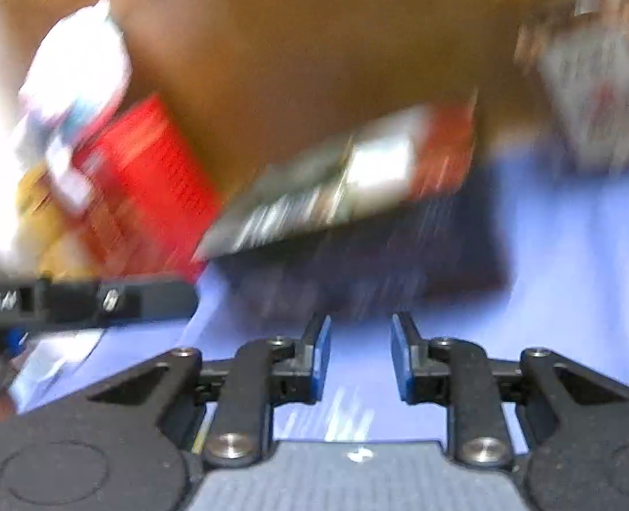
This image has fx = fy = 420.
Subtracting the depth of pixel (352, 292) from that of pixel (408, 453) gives -242 mm.
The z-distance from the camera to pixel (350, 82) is 407 mm.
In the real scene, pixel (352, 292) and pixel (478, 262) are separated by 91 mm, point to point.
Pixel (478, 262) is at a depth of 254 mm.
